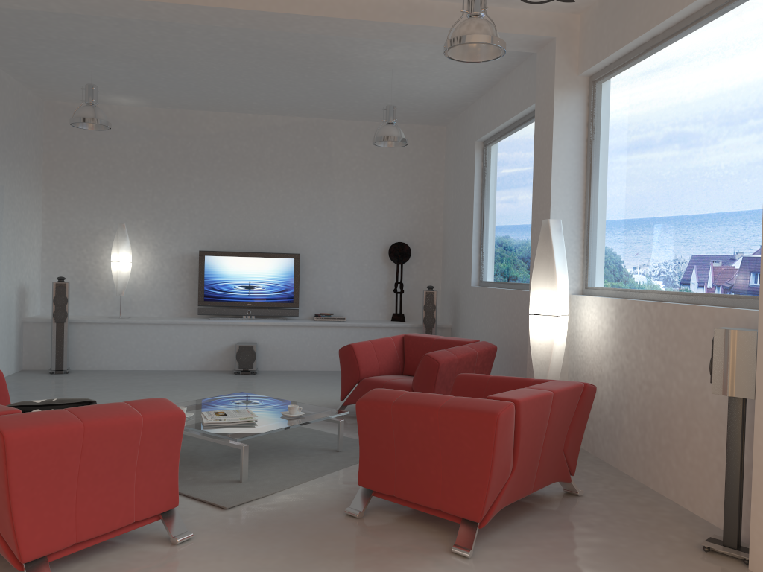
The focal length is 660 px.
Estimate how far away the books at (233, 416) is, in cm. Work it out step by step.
Endpoints: (201, 418), (256, 415)
True size: about 37.9 cm
Size in the image = sqrt((256 - 201)^2 + (418 - 415)^2) = 55 px
Distance from the camera = focal length * true size / size in the image = 660 * 37.9 / 55 = 454.8 cm
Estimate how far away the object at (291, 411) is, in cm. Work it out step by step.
Endpoints: (281, 412), (305, 412)
True size: about 17.2 cm
Size in the image = 305 - 281 = 24 px
Distance from the camera = focal length * true size / size in the image = 660 * 17.2 / 24 = 473.0 cm
